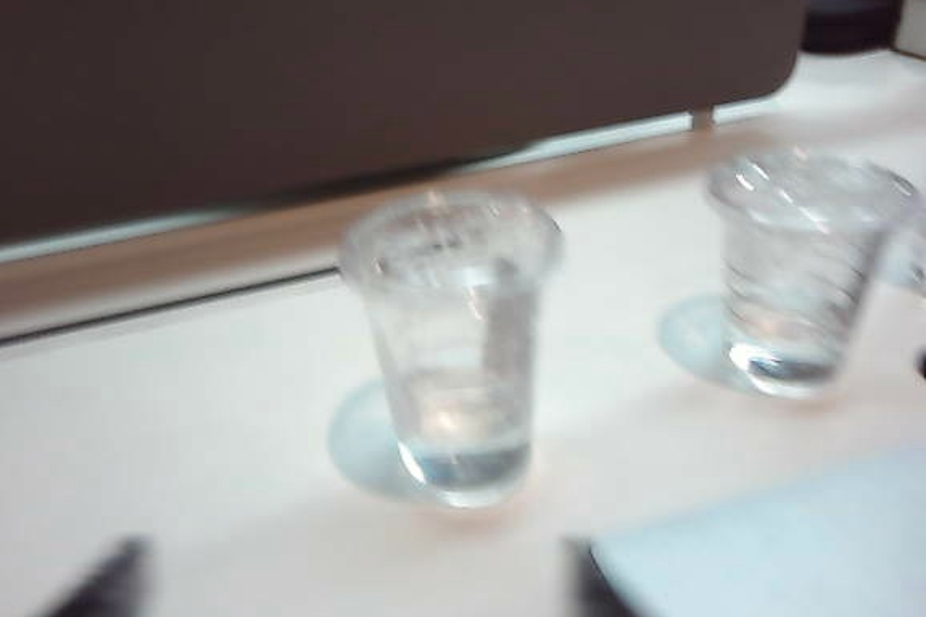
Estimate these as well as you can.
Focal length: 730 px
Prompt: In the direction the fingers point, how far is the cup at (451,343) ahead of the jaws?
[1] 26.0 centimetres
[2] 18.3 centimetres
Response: 2

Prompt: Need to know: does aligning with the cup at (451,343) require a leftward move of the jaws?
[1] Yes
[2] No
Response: 2

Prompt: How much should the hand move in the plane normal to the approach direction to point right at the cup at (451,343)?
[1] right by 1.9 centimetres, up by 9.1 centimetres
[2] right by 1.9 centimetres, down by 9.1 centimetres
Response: 2

